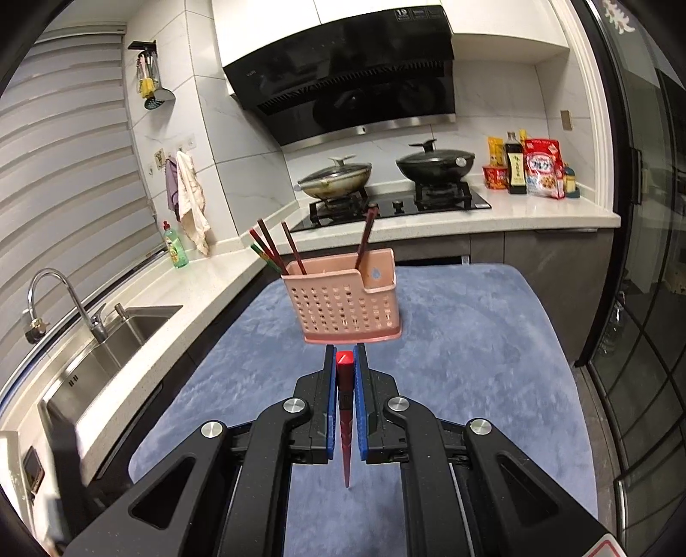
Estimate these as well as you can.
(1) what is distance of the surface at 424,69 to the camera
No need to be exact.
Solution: Approximately 0.75 meters.
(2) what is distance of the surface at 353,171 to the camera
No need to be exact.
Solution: Approximately 0.96 meters.
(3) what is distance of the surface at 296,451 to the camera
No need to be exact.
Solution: Approximately 0.07 meters.
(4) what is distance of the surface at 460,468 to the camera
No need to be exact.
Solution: Approximately 0.06 meters.
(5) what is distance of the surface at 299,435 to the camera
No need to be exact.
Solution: Approximately 0.07 meters.
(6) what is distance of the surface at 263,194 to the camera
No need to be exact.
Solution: Approximately 1.12 meters.
